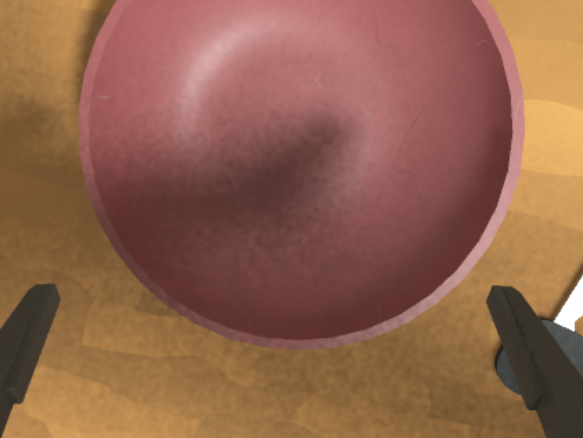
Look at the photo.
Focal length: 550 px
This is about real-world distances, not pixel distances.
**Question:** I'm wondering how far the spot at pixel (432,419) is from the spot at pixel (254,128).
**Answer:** Approx. 11.5 centimeters.

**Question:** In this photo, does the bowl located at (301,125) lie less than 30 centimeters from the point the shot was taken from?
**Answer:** Yes.

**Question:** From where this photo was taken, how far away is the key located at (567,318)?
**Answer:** Approx. 18.1 centimeters.

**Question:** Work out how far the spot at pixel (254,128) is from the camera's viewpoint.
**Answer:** Approx. 17.1 centimeters.

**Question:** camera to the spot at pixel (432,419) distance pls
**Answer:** Approx. 19.3 centimeters.

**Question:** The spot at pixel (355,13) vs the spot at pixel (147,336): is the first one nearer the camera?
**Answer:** Yes.

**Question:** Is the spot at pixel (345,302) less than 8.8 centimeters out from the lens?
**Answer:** No.

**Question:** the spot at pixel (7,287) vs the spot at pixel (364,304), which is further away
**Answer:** The spot at pixel (7,287).

